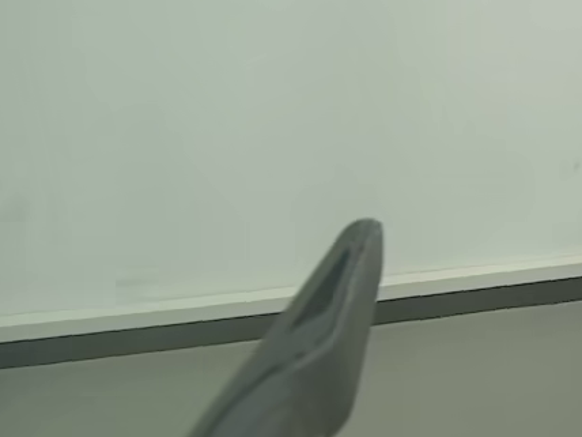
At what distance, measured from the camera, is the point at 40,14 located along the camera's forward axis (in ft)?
2.017

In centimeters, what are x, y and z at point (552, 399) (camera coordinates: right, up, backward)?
(27.8, -20.0, -66.7)

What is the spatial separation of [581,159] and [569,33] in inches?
5.78

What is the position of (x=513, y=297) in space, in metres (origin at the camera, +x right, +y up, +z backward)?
(0.266, -0.098, -0.767)

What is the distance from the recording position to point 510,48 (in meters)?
0.596

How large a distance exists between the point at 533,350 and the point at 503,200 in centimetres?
18.6

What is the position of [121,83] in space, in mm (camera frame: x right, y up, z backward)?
(-141, 118, -644)

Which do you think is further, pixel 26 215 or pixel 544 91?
pixel 26 215

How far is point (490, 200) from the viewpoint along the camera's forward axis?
0.693 meters

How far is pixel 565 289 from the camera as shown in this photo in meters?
0.758

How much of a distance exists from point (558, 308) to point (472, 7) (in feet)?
1.302

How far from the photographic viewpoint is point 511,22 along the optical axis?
58.3 centimetres

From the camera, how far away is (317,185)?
694 mm

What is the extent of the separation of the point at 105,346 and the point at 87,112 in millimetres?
283

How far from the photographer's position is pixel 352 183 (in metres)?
0.689

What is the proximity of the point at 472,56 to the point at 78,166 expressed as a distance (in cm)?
38.3

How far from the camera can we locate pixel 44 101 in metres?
0.658

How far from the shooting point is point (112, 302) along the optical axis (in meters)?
0.786

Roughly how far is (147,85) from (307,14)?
156mm
